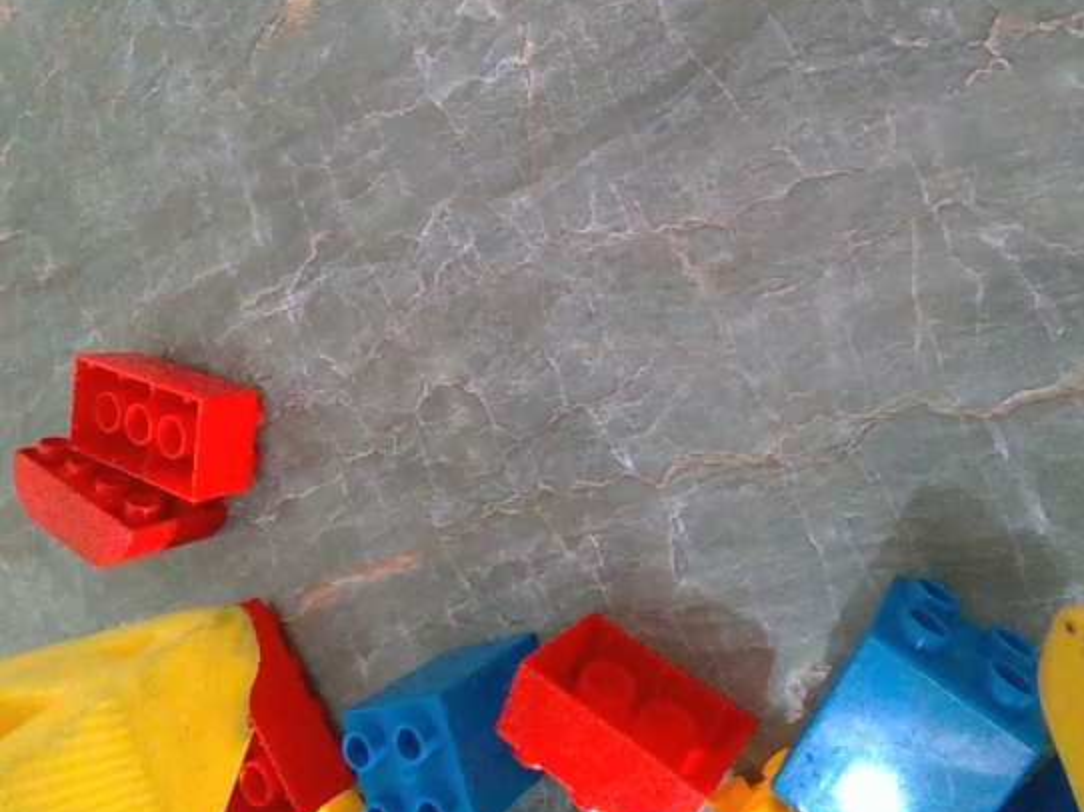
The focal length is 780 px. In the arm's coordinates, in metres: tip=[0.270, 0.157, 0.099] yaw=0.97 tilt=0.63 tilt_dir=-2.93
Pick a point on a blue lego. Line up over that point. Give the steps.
Blue lego: pixel (927, 733)
Where the gripper would land: (832, 502)
Gap right in the picture ~ 0.025 m
Gap up in the picture ~ -0.030 m
Picture right, in the arm's axes = (cos(yaw), sin(yaw)) = (cos(0.97), sin(0.97)) = (0.565, 0.825)
Picture up, in the arm's axes = (-sin(yaw), cos(yaw)) = (-0.825, 0.565)
Move = gap right * picture right + gap up * picture up = 0.025 * (0.565, 0.825) + (-0.030) * (-0.825, 0.565) = (0.039, 0.004) m
New position = tip + move = (0.270, 0.157) + (0.039, 0.004) = (0.309, 0.161) m
Distance to move = sqrt(0.039**2 + 0.004**2) = 0.039 m
Already lined up (within 0.02 m)? 0.039 >= 0.02, so no
